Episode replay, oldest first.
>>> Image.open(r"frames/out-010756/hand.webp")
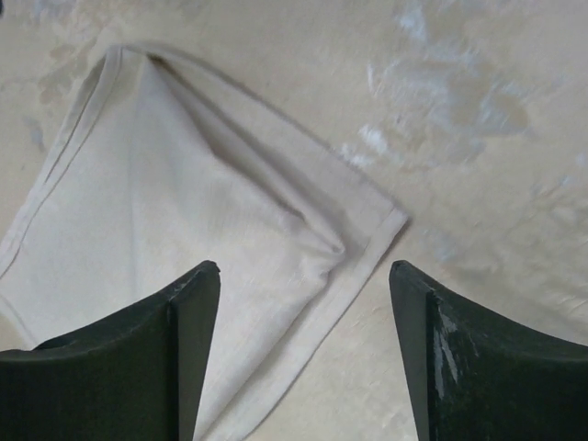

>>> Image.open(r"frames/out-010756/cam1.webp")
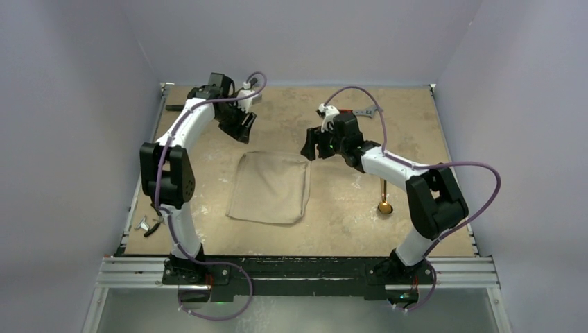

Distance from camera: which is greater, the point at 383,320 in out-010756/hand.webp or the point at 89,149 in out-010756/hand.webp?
the point at 89,149 in out-010756/hand.webp
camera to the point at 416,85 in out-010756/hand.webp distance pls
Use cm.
23.2 cm
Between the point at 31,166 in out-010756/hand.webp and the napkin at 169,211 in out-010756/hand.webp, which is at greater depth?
the point at 31,166 in out-010756/hand.webp
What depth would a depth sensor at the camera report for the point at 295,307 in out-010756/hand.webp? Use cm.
25.1 cm
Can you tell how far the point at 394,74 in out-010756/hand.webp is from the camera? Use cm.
23.7 cm
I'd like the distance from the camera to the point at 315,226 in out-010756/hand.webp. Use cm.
25.0 cm
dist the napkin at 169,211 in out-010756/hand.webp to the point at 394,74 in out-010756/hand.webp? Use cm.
18.0 cm
